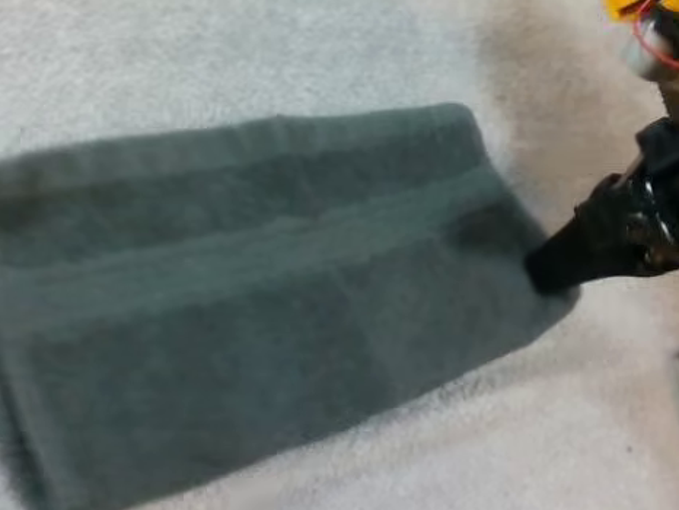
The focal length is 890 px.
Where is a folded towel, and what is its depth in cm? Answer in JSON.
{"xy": [223, 297], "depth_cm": 35.7}
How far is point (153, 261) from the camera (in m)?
0.34
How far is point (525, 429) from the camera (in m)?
0.47
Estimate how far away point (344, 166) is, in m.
0.42
